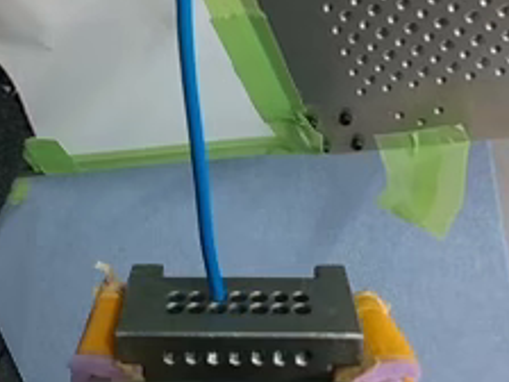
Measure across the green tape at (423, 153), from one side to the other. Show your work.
Actual size ≈ 6.1 cm
Edge pixels: (389, 183), (463, 181)
Size in pixels = sqrt((463 - 389)^2 + (183 - 181)^2) = 74 px
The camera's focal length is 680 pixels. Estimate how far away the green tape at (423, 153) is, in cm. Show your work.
Distance = focal length * actual size / size in pixels = 680 * 6.1 / 74 = 56.1 cm
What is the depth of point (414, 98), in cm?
52.2
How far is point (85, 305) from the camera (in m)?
0.885
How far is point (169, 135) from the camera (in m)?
0.648
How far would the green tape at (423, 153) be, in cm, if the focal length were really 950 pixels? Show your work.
Distance = focal length * actual size / size in pixels = 950 * 6.1 / 74 = 78.3 cm
